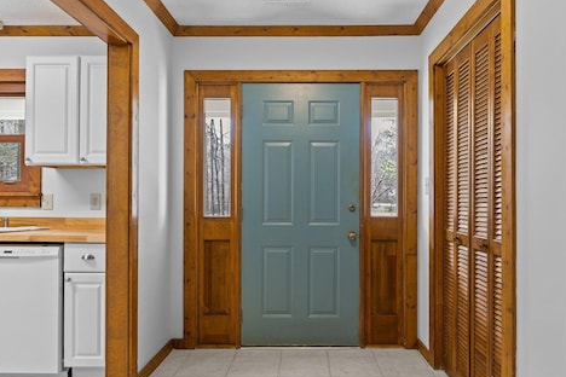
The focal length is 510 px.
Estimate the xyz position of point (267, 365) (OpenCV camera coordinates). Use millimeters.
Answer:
(-107, 1272, 3634)

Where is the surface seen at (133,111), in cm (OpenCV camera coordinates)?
(-92, -47, 318)

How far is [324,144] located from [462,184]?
52.4 inches

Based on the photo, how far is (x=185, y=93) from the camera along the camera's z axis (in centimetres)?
414

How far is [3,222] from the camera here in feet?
13.1

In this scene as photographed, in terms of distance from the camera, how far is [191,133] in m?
4.13

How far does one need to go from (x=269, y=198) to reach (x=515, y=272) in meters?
2.30

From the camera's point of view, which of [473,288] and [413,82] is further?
[413,82]

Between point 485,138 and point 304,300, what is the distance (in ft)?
6.78

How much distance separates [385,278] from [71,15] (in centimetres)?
288

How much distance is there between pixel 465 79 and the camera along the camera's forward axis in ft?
10.1

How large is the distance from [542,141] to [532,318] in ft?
2.25

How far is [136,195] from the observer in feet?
10.6

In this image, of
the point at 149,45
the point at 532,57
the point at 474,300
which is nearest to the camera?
the point at 532,57

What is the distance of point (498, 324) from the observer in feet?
7.97

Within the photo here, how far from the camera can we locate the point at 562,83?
5.64ft

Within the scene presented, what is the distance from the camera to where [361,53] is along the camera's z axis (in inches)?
162

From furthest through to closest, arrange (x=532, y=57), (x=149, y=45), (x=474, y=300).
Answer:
(x=149, y=45)
(x=474, y=300)
(x=532, y=57)

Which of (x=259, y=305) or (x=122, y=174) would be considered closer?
(x=122, y=174)

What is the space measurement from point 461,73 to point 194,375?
264 centimetres

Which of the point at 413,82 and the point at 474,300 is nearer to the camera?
the point at 474,300

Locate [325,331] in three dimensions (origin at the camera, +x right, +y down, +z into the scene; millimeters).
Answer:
(349, 1159, 4083)

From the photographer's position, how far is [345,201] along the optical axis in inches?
161
